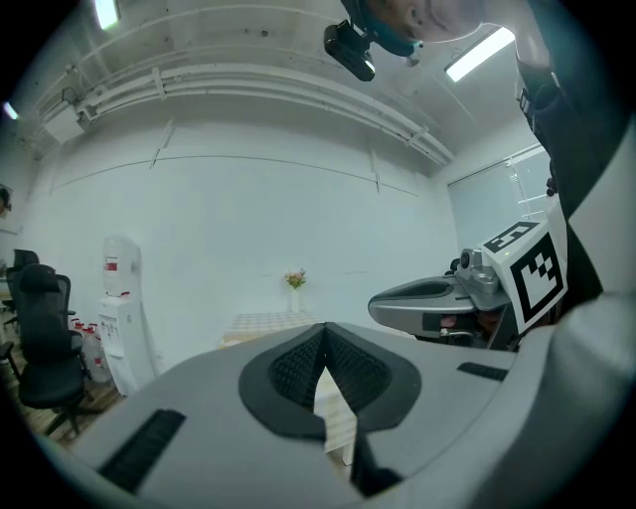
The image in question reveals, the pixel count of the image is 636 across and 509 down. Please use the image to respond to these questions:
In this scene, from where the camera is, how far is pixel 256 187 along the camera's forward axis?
1.221 meters

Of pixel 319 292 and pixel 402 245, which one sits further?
pixel 402 245

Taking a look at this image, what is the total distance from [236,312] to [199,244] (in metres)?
0.641

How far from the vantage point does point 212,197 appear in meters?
1.097

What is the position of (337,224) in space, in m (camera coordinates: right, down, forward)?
(0.176, -0.290, 1.420)

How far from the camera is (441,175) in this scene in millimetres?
1881

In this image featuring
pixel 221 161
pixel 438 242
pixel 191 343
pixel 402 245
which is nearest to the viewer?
pixel 191 343

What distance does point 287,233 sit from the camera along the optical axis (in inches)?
49.93

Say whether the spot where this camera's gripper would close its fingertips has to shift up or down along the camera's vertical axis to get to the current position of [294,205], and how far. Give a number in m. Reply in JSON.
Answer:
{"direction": "up", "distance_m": 0.497}

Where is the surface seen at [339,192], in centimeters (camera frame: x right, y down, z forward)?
(20.8, -63.5, 146.3)

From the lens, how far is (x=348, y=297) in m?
1.373

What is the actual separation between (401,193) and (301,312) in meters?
1.887

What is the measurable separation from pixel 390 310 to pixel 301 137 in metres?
1.861

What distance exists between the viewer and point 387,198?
1.665 meters

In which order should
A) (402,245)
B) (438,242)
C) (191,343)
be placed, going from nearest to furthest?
(191,343), (402,245), (438,242)

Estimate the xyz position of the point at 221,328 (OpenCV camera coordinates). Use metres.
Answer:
(-0.802, 0.610, 1.029)

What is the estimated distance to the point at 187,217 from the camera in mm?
1021

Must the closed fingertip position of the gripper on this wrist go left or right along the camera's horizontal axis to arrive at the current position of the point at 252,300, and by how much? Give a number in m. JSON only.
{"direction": "left", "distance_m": 0.544}

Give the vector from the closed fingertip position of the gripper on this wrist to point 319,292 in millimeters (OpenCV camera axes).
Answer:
(-4, 287, 1186)

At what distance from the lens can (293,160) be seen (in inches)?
53.01

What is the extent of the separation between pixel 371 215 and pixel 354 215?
0.219 metres

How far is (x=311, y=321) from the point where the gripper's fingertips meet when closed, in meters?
0.942

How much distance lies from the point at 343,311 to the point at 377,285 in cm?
45.5

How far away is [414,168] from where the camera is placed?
6.391 ft

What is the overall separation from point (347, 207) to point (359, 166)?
594 mm

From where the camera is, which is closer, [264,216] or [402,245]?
[264,216]

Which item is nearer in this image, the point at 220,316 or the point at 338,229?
the point at 220,316
